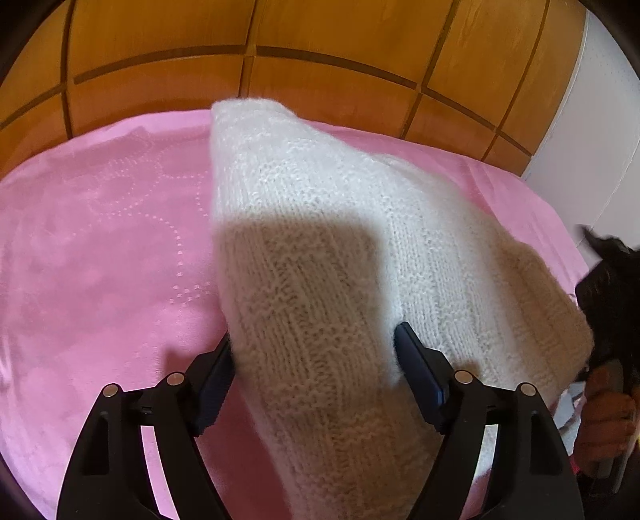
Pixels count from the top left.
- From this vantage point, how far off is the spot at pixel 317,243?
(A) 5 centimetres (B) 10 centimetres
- (B)
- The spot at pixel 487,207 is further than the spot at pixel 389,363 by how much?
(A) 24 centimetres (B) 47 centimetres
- (A)
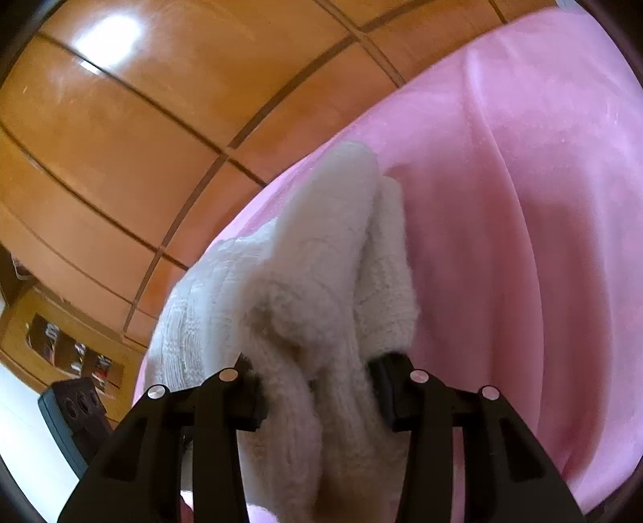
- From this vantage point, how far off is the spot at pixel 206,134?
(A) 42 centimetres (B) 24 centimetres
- (A)
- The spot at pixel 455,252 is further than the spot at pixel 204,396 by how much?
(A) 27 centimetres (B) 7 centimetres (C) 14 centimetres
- (B)
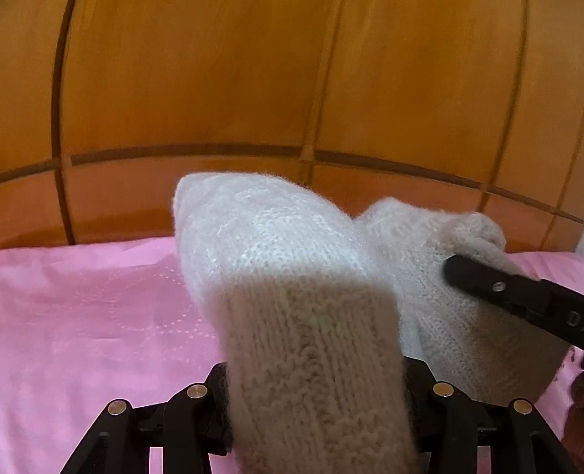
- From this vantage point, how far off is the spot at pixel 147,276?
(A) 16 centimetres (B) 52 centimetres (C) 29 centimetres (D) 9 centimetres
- (C)
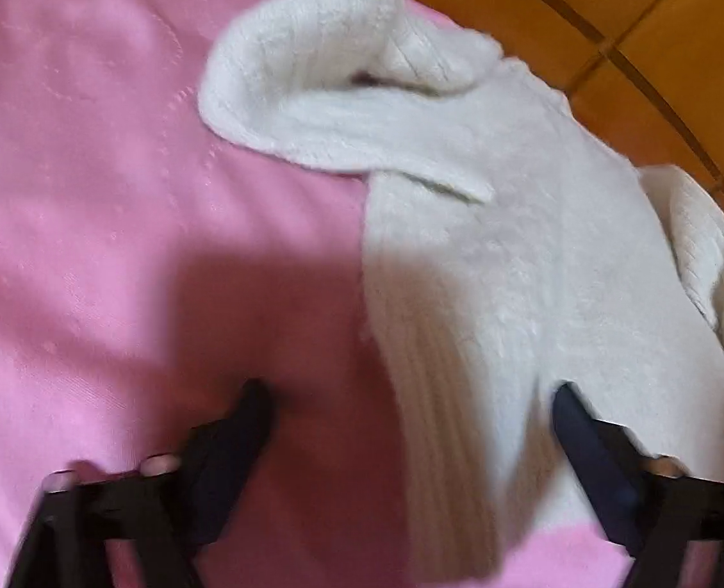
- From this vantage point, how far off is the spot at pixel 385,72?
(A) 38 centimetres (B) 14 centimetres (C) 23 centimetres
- (C)
